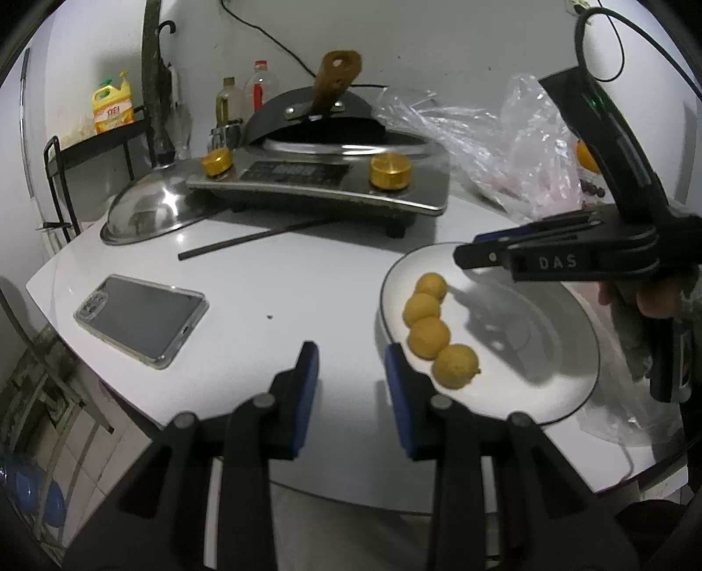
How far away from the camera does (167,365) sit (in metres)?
0.155

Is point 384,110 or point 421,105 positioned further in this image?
point 421,105

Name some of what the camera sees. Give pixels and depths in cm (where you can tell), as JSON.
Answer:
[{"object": "plate", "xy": [548, 395], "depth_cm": 13.3}, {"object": "steel cooker", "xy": [324, 184], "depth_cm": 25.1}, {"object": "dark wok", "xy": [316, 118]}, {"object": "phone", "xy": [140, 318], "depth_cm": 17.6}, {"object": "crumpled clear plastic bag", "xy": [517, 145]}]

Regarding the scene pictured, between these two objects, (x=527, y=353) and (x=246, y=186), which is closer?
(x=527, y=353)

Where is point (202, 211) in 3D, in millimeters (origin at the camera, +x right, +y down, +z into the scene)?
(-222, -110, 354)

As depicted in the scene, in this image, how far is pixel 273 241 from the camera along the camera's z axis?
0.954ft

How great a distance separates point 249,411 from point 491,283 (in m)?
0.222

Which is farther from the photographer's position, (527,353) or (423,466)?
(527,353)

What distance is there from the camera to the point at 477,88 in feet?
1.559

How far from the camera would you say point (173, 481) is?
0.041 metres

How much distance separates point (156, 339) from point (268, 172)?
0.689ft

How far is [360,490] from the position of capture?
0.343 feet

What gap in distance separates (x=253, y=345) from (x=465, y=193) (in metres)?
0.449

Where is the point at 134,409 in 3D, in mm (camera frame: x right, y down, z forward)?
(-148, 86, 126)

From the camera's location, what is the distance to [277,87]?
54.7cm

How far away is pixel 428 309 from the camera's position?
0.172 metres

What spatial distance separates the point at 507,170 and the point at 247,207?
0.406 metres

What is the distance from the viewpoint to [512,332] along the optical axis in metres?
0.182
